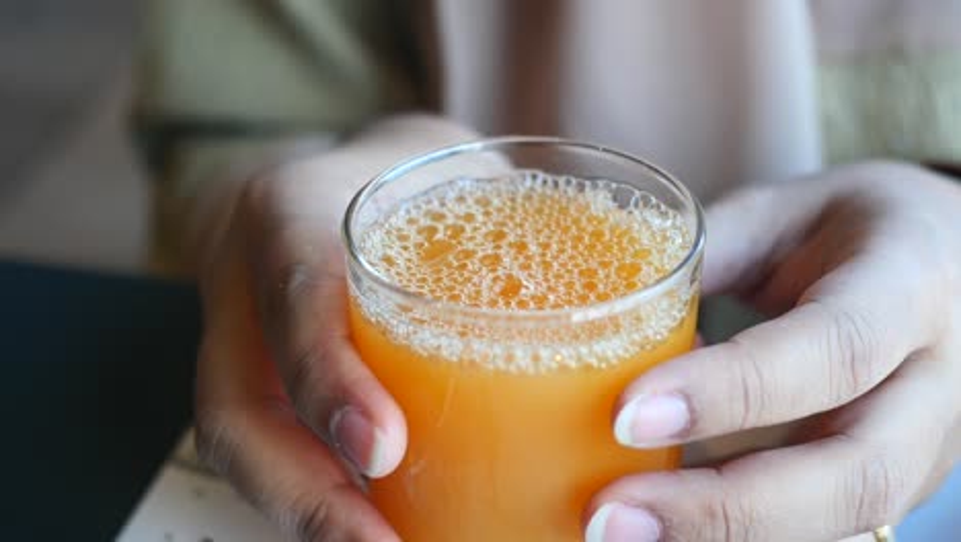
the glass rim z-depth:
32.2 cm
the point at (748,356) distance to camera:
34.6 cm
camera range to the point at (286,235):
39.3 cm
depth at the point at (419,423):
34.1 cm
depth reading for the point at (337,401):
34.1 cm
